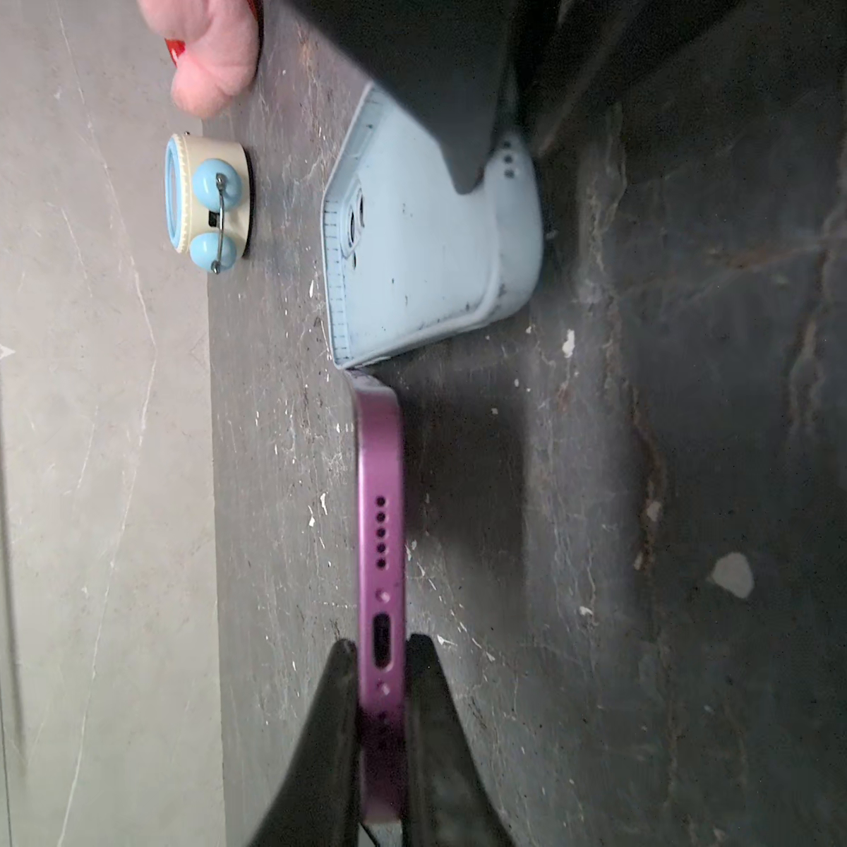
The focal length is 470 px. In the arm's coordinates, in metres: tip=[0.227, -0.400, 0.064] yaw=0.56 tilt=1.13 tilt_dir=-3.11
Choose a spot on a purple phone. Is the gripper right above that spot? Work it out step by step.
Purple phone: at (382, 633)
Spot straight below the gripper: (568, 615)
Gap right in the image ~ 0.015 m (measured parallel to the ground, though from here the point appears left of the landing spot)
Gap up in the image ~ 0.015 m (measured parallel to the ground, though from here the point appears below the landing spot)
Image right, in the arm's axes = (cos(yaw), sin(yaw)) = (cos(0.56), sin(0.56)) = (0.847, 0.531)
Image up, in the arm's axes = (-sin(yaw), cos(yaw)) = (-0.531, 0.847)
Move = gap right * image right + gap up * image up = 0.015 * (0.847, 0.531) + 0.015 * (-0.531, 0.847) = (0.005, 0.021) m
Target = tip + move = (0.227, -0.400) + (0.005, 0.021) = (0.232, -0.379) m
Distance to move = sqrt(0.005**2 + 0.021**2) = 0.022 m
Lined up (within 0.02 m)? 0.022 >= 0.02, so no
